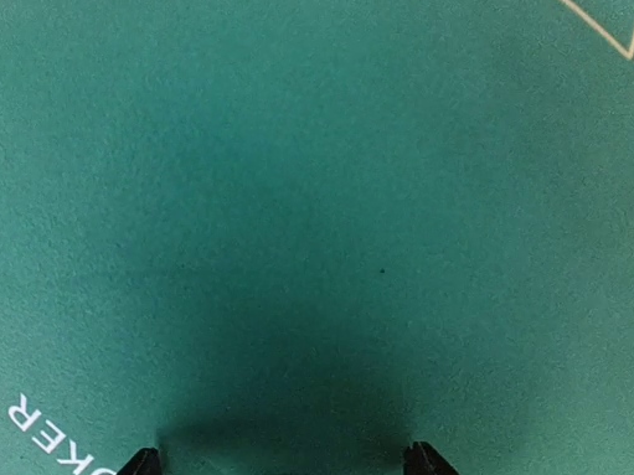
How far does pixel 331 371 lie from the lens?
0.298ft

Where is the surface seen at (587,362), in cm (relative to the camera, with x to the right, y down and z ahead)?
(7.5, 3.3, 9.8)

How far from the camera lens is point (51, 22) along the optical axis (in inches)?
2.88

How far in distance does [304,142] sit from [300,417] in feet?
0.199

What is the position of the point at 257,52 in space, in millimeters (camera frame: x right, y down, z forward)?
(-11, -37, 79)

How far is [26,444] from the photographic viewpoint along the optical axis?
87 millimetres

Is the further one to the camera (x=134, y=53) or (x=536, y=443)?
(x=536, y=443)

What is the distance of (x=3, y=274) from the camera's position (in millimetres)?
81

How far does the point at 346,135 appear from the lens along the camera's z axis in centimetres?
8.3

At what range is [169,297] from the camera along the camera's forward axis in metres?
0.085

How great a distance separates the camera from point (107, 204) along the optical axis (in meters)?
0.081

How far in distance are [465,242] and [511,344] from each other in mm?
29

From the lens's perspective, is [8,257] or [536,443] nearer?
[8,257]

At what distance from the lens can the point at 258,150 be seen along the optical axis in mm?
82

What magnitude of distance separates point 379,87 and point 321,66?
0.48 inches

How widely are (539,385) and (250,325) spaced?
7.6 centimetres

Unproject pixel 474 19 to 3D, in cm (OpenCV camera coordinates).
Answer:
(3.5, -4.8, 8.2)

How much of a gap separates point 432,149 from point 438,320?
0.037m

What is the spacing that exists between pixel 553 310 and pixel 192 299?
8.5cm

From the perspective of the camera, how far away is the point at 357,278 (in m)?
0.088
